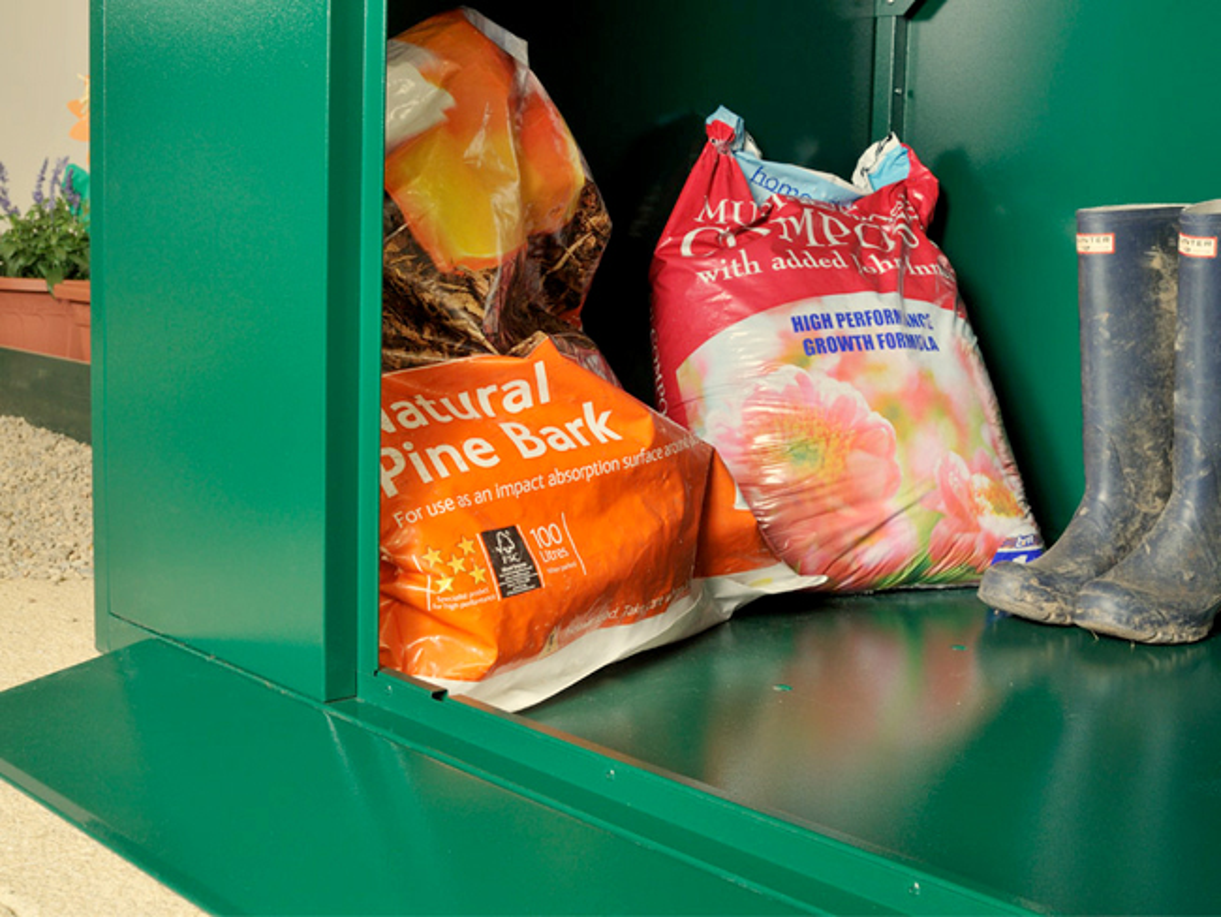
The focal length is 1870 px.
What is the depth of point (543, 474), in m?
1.683
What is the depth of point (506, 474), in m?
1.668
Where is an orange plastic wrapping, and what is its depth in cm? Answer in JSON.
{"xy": [547, 527], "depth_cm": 166.9}
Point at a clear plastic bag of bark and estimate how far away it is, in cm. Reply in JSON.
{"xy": [483, 202], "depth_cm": 181.9}
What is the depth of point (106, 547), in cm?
179.8
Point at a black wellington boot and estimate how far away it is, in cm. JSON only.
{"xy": [1111, 408], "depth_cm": 193.1}
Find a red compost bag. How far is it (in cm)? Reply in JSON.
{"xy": [836, 365], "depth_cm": 196.3}
